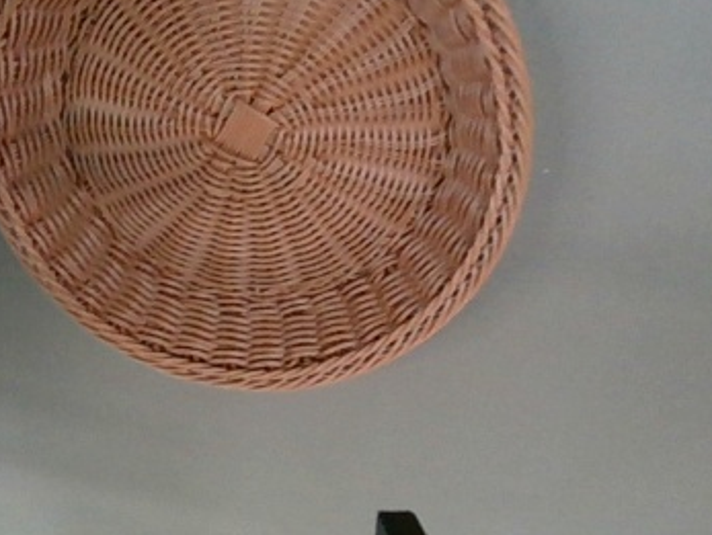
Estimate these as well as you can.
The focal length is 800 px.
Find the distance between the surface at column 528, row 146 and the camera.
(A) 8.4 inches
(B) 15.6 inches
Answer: B
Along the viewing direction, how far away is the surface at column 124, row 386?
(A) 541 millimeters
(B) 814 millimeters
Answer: A
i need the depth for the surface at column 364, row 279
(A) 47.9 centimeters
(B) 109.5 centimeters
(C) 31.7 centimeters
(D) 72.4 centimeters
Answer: A
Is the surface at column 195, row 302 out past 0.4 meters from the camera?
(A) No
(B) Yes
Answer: B
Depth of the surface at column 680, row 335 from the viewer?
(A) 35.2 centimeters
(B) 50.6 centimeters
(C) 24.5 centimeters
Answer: B
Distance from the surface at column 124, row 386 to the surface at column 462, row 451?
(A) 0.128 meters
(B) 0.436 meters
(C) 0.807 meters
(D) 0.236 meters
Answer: D
